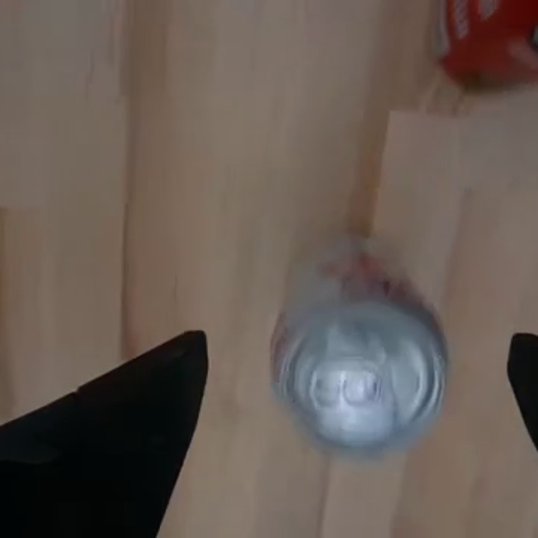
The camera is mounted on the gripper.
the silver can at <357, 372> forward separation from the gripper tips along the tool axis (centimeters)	4.1
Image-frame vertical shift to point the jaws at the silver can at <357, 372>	down
